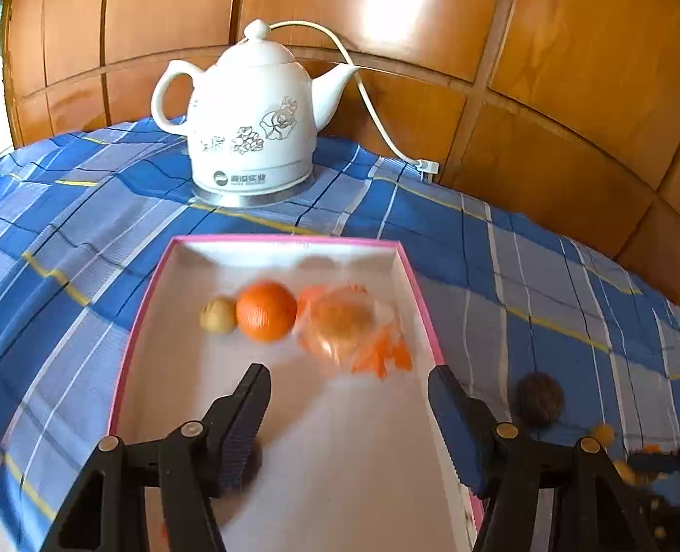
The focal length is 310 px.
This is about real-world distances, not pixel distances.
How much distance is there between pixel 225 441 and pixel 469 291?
24.7 cm

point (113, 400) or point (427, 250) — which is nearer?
point (113, 400)

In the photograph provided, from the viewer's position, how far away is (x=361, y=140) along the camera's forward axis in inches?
17.37

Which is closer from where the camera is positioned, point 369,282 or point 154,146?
point 369,282

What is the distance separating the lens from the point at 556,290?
298 mm

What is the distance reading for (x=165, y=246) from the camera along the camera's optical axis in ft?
0.827

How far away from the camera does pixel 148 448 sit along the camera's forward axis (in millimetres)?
65

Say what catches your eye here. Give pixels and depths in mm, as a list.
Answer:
- bagged fruit [351,330]: 160 mm
- small pale fruit [218,315]: 180 mm
- tray [272,239]: 233 mm
- kettle [257,122]: 252 mm

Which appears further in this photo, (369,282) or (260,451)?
(369,282)

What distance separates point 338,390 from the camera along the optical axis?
17.9 cm

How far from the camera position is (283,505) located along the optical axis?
0.124m

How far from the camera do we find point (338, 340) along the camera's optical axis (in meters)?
0.159

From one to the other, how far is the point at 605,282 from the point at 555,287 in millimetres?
156

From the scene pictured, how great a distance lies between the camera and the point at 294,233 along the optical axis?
279 mm

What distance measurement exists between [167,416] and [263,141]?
0.806 feet

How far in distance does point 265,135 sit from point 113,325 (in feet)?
0.704

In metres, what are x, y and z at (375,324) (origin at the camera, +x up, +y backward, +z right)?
(-0.025, -0.158, 0.018)

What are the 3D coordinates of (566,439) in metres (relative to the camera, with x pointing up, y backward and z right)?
(-0.131, -0.168, 0.184)
